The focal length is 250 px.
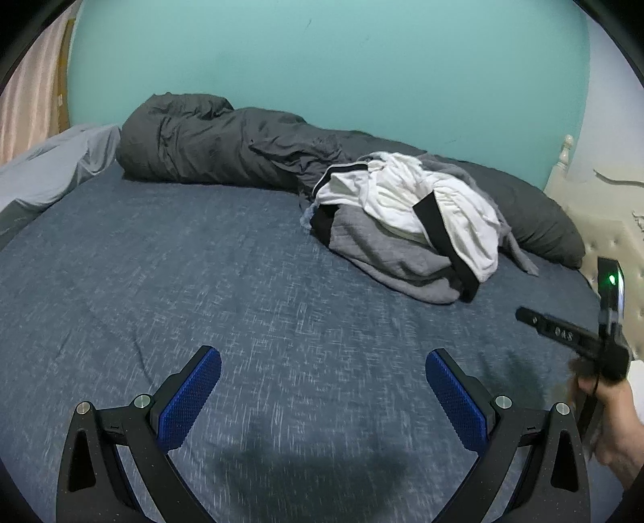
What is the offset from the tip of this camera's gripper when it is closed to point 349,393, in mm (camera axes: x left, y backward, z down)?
(-30, -118, 98)

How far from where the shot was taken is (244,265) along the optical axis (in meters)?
0.372

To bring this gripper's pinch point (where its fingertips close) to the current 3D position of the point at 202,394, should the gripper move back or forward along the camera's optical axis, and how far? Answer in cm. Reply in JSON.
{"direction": "back", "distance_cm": 4.4}

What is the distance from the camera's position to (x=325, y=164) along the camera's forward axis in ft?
1.768

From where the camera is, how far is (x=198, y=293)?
312mm

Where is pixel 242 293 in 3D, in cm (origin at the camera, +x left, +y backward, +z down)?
(11.0, -32.9, 2.9)

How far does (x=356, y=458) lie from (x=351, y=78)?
3.372 feet

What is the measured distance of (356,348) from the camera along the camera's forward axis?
29.9cm

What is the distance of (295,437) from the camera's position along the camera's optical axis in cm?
20.1

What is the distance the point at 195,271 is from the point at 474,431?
1.240 ft

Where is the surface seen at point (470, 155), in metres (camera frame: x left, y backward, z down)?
(-0.632, -0.832, -0.501)

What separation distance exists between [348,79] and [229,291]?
0.851m

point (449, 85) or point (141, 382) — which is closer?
point (141, 382)

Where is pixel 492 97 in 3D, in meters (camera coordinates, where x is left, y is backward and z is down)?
(-0.708, -0.648, -0.729)

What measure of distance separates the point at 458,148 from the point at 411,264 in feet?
2.592

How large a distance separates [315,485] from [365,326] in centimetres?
21.5

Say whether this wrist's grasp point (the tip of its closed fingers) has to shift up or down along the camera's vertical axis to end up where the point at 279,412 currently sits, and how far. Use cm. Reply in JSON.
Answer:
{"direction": "down", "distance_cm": 10.5}

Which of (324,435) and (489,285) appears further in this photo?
(489,285)

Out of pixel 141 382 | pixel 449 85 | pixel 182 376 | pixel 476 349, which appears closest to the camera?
pixel 182 376

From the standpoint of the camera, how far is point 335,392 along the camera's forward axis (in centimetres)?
24.6

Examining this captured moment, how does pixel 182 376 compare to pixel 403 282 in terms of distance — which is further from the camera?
pixel 403 282

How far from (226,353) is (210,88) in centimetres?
99.1

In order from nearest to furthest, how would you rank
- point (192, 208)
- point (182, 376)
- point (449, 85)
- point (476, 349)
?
point (182, 376), point (476, 349), point (192, 208), point (449, 85)

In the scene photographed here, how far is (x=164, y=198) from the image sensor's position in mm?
484

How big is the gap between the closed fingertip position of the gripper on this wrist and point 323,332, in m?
0.181

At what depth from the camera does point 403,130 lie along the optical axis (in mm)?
807

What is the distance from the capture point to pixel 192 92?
70.2cm
